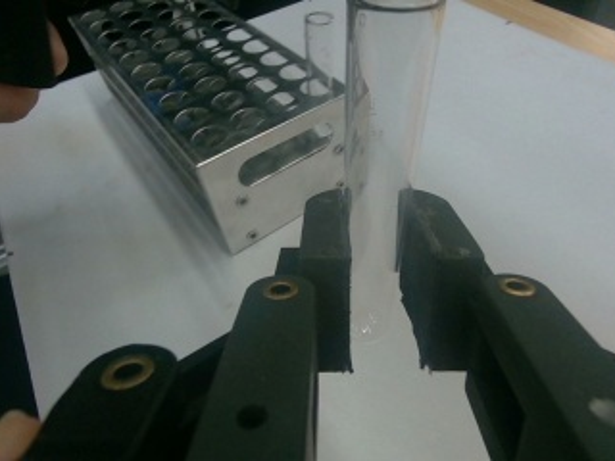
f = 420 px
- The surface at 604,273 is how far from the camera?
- 8.8 in.
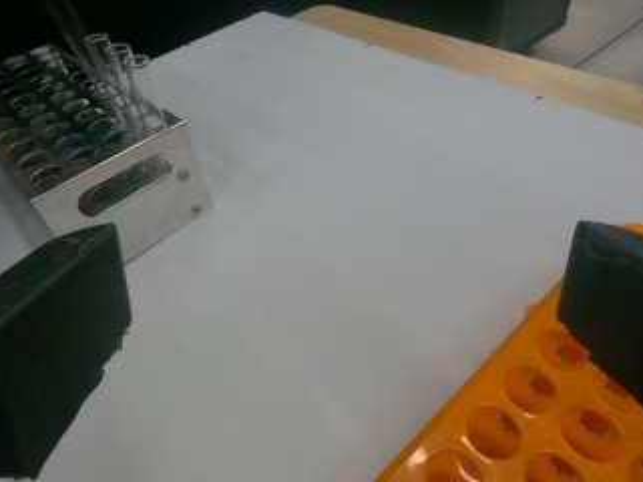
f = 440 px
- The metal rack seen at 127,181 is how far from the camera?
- 10.9 in.
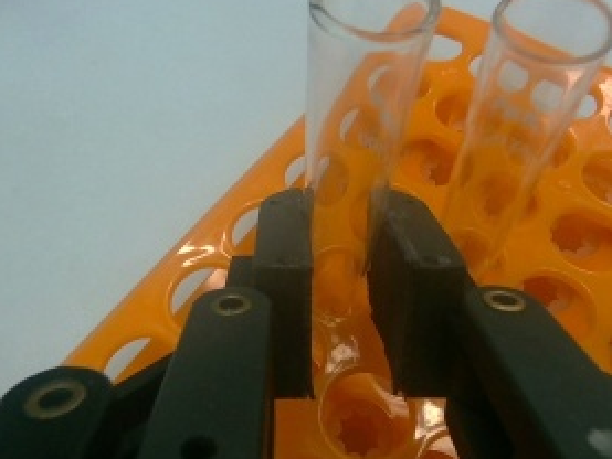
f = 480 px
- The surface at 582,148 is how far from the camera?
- 5.3 in.
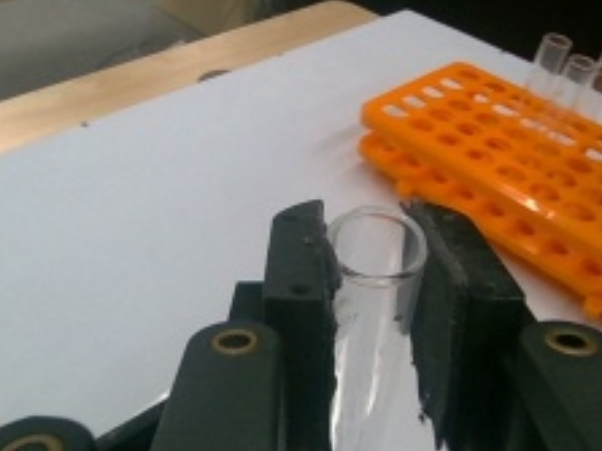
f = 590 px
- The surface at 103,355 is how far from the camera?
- 11.3 in.
